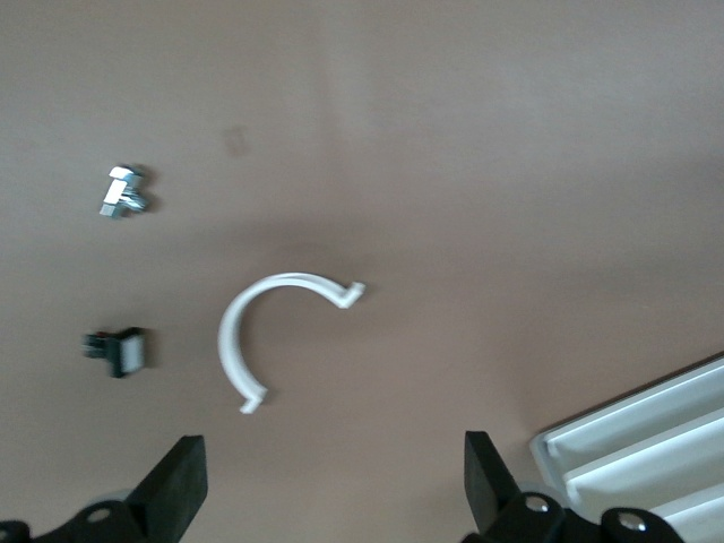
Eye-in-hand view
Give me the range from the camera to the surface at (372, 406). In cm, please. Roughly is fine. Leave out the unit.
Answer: 51
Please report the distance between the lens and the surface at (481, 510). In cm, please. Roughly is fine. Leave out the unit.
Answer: 13
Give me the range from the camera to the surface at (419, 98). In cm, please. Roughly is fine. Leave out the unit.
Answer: 42
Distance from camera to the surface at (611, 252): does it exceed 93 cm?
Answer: nope
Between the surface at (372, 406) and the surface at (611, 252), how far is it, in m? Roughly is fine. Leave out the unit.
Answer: 0.30
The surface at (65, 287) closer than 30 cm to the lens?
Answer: nope
